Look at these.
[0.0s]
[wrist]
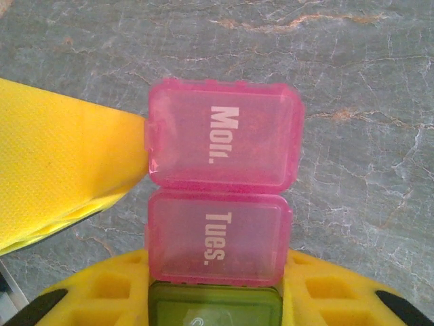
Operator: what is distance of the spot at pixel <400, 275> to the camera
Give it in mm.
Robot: 202
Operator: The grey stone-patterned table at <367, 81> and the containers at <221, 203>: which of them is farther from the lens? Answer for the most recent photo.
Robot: grey stone-patterned table
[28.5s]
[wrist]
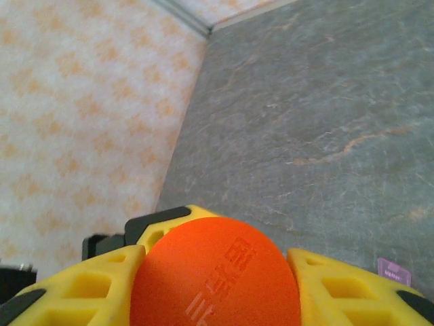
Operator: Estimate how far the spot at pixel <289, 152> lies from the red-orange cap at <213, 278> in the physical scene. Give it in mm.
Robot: 375
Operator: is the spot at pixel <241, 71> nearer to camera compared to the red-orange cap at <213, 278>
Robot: no
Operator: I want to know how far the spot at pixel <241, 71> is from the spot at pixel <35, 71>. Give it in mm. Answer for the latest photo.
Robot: 438
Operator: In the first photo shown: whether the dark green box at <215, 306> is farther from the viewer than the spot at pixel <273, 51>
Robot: no
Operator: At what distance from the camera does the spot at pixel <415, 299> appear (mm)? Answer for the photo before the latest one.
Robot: 197
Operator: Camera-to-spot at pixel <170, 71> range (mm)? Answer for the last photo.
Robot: 741
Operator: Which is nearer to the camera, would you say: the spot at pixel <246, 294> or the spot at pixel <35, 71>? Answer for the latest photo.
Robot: spot at pixel <246, 294>
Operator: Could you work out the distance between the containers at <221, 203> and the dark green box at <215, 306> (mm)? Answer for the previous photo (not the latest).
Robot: 30
